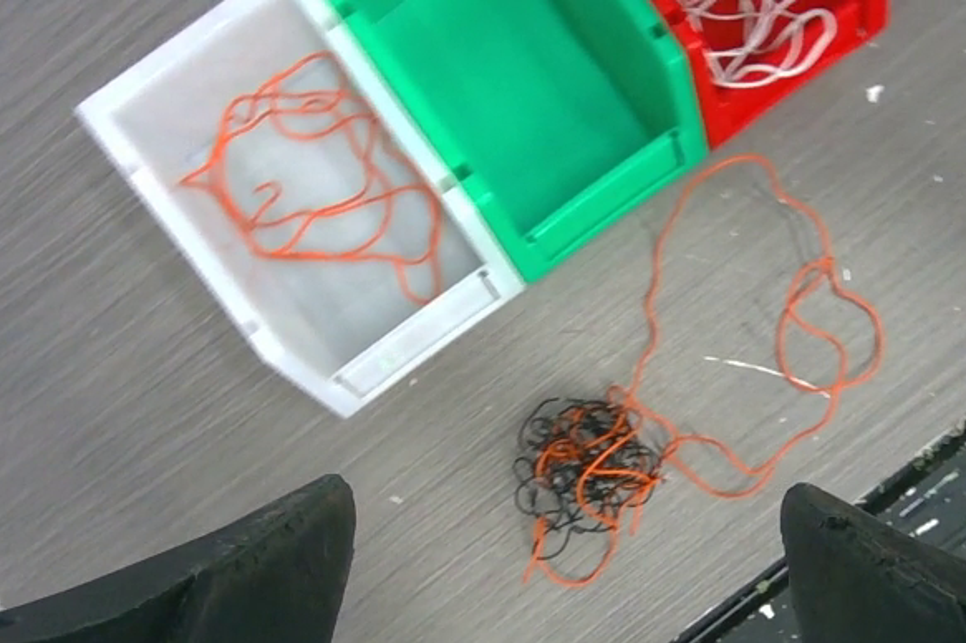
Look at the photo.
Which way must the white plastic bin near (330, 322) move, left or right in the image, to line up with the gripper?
Right.

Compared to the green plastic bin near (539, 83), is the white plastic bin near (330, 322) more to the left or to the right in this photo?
Left.

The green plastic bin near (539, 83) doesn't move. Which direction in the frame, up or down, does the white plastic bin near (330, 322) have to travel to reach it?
Up.

